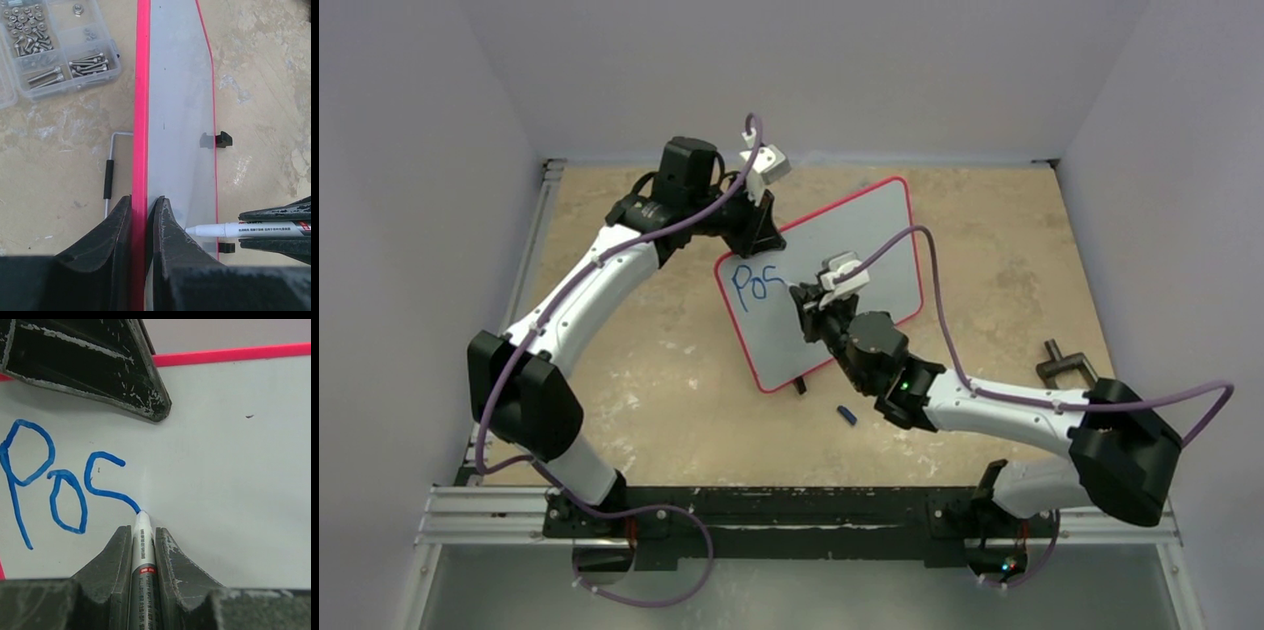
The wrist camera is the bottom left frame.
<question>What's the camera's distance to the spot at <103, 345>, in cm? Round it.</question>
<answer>15 cm</answer>
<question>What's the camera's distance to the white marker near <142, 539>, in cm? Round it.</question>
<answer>13 cm</answer>
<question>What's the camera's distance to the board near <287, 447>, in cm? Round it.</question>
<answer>18 cm</answer>
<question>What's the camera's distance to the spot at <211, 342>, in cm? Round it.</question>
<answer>59 cm</answer>
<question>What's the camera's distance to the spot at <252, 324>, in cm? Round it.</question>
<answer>54 cm</answer>
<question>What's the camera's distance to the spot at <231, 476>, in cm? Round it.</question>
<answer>19 cm</answer>
